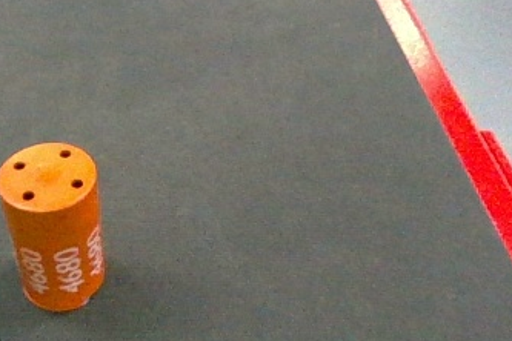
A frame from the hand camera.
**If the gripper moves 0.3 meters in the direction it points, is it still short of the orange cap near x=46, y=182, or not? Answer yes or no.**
no

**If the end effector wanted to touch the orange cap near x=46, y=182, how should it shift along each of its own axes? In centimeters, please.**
left 8.3, down 6.5 and forward 16.5

